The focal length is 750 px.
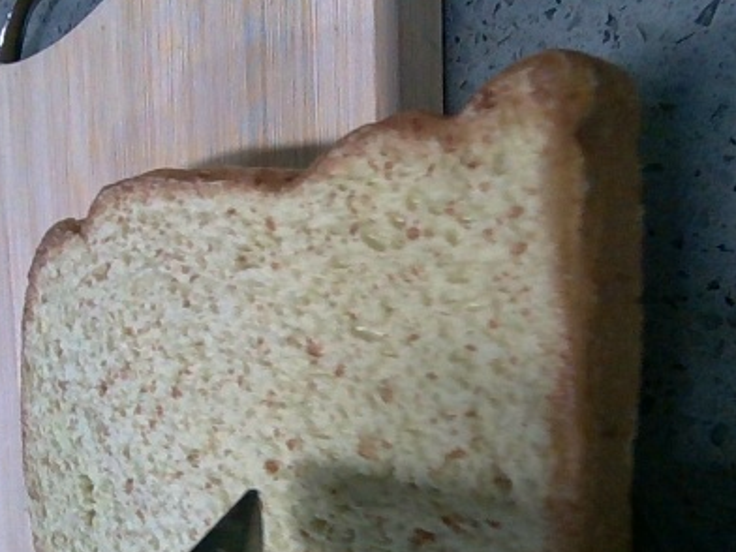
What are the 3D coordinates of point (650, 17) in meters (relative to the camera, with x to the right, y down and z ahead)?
(0.038, -0.034, 0.103)

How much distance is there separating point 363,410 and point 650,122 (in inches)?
2.14

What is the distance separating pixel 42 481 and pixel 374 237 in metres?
0.114

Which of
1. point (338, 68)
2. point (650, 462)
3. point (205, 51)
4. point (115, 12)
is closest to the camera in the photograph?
point (650, 462)

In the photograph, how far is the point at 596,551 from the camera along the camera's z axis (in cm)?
7.8

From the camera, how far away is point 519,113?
0.081 meters

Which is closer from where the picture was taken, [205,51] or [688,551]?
[688,551]

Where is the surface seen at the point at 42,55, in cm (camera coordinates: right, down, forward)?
(-8.5, -5.7, 19.9)

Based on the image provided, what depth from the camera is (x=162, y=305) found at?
127mm

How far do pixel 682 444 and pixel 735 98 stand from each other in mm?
45

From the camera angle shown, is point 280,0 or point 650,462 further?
point 280,0

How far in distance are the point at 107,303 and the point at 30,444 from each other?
5.3 centimetres

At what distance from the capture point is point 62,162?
19.4 centimetres

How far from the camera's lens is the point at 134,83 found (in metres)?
0.168

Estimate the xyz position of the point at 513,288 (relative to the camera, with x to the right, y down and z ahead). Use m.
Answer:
(0.016, 0.001, 0.081)

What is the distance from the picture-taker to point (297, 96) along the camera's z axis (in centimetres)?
13.2

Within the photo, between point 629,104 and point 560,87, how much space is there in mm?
10

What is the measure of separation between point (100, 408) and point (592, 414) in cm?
10.1

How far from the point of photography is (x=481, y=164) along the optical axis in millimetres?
84

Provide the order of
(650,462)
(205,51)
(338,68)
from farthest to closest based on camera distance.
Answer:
1. (205,51)
2. (338,68)
3. (650,462)

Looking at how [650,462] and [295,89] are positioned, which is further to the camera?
[295,89]

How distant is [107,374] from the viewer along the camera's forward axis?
141 millimetres

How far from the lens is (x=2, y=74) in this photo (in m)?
0.218
